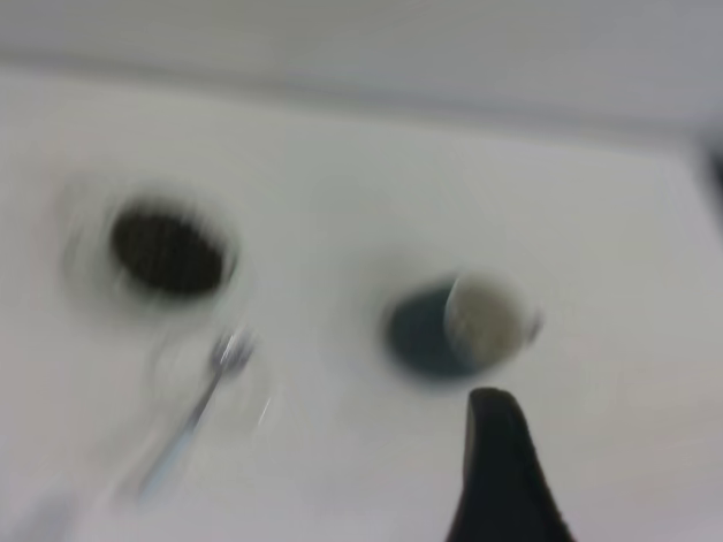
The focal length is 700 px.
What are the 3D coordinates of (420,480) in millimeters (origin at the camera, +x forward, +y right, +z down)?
(569, 48, 170)

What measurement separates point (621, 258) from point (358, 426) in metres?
0.428

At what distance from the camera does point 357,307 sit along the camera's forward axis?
23.62 inches

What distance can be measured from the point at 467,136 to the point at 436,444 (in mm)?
345

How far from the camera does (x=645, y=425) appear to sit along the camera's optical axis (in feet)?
2.408

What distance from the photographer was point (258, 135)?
0.615 m

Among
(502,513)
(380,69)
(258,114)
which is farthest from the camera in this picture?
(380,69)

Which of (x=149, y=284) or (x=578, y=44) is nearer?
(x=149, y=284)

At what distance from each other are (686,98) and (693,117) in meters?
0.060

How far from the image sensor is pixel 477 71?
73.9cm

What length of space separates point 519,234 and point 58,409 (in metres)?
0.482

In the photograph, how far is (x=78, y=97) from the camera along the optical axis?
539mm

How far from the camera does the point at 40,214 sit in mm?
490

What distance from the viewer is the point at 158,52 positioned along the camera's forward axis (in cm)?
61.0

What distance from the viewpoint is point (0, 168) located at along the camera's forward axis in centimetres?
48.8

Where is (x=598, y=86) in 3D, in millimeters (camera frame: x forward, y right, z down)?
(818, 272, -212)

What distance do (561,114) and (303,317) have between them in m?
0.463

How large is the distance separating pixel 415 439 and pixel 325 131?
29.1cm

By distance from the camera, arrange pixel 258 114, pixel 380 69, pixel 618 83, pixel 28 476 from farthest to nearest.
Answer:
1. pixel 618 83
2. pixel 380 69
3. pixel 258 114
4. pixel 28 476

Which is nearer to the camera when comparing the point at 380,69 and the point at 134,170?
the point at 134,170

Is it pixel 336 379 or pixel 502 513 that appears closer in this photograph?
pixel 502 513

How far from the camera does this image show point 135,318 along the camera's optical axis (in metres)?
0.497

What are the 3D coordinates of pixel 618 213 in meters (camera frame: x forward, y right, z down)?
(0.859, 0.312, -0.070)
